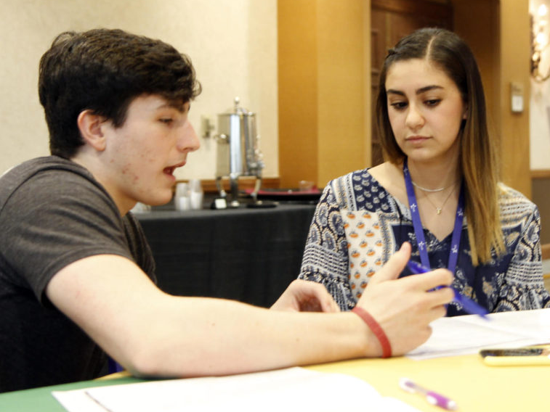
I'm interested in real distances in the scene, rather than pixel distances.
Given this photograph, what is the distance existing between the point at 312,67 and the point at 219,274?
2116 mm

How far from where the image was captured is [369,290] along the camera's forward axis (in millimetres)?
1006

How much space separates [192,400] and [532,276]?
117 centimetres

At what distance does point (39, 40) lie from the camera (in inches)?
136

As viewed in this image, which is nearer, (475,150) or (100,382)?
(100,382)

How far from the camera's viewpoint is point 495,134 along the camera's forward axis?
1.93 metres

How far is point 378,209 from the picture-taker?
6.07 ft

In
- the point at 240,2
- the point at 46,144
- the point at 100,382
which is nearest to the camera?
the point at 100,382

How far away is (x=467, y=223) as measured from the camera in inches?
68.9

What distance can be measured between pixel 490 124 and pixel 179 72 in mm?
1014

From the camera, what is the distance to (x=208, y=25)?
168 inches

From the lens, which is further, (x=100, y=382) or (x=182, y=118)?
(x=182, y=118)

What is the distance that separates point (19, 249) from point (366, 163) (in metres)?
4.23

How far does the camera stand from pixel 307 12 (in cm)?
466

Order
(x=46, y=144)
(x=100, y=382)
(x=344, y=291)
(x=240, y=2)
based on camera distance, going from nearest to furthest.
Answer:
(x=100, y=382), (x=344, y=291), (x=46, y=144), (x=240, y=2)

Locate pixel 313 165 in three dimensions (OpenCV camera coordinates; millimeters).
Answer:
(263, -281, 4672)

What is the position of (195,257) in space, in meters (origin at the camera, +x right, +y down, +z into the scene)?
(-0.34, 0.22, 2.92)

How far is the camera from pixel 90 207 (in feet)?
3.19

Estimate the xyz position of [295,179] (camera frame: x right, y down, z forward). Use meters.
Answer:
(0.14, -0.19, 4.77)

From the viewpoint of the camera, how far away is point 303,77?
4687mm

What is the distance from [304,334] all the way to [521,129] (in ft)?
20.8

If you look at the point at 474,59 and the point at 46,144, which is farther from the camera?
the point at 46,144

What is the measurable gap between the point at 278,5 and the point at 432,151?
329 centimetres
